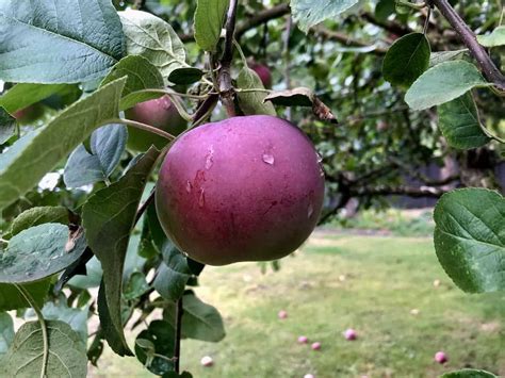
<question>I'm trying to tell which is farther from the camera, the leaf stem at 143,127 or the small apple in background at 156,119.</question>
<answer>The small apple in background</answer>
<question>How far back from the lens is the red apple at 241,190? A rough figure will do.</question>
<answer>About 423 millimeters</answer>
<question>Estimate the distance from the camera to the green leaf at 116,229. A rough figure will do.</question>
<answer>About 409 millimeters</answer>
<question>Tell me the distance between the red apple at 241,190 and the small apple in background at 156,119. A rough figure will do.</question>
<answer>About 159 millimeters</answer>
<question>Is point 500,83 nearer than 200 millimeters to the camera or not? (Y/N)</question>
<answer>N</answer>
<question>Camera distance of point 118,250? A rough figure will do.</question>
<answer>About 407 millimeters</answer>
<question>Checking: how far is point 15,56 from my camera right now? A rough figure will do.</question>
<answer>About 439 millimeters</answer>
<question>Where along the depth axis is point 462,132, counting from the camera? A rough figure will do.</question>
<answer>About 442 millimeters</answer>
